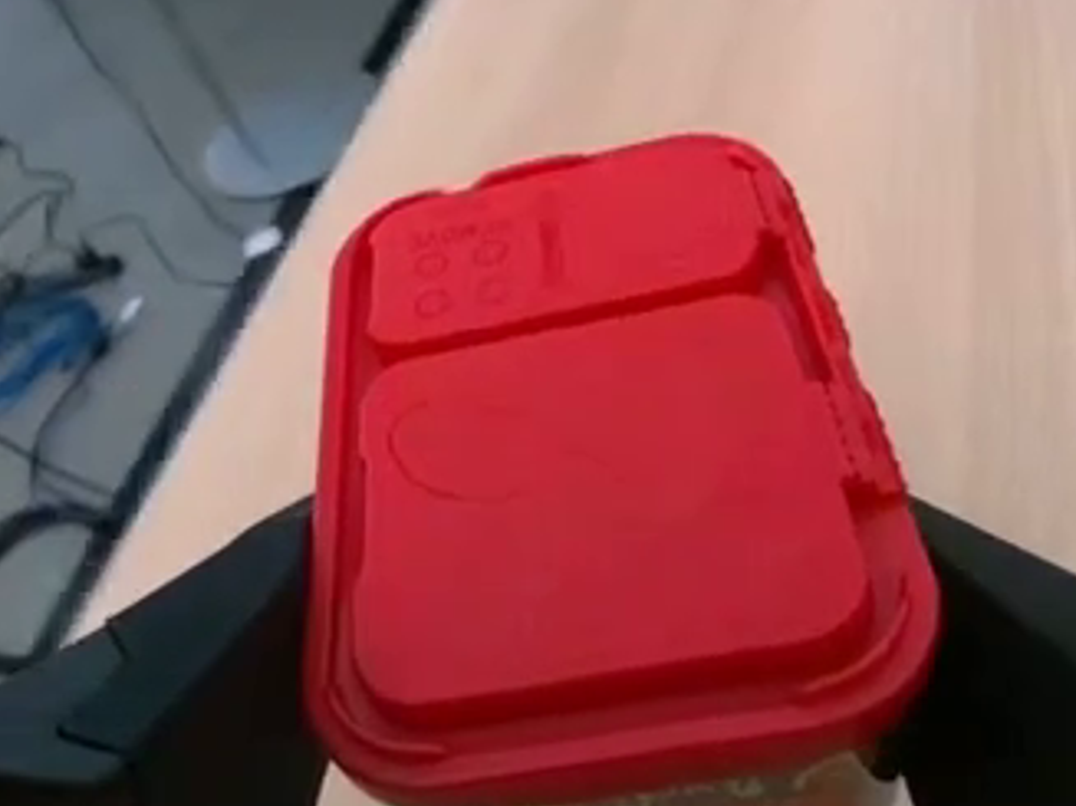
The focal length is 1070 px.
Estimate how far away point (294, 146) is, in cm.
219.7
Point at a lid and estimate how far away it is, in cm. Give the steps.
Pixel: (340, 672)
Endpoints: (314, 523), (881, 427)
Span in pixels = √((881 - 314)² + (523 - 427)²) = 575 px
True span ≈ 4.8 cm
Distance = focal length × true span / span in pixels = 1070 × 4.8 / 575 = 8.9 cm
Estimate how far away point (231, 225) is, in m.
2.116
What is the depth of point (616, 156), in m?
0.111
